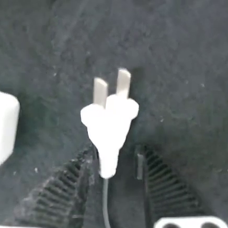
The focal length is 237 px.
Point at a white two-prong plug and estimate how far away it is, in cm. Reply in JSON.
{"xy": [109, 117], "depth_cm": 10.5}
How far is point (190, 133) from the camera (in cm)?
11.5
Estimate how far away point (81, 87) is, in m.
0.107
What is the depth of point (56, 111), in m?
0.112
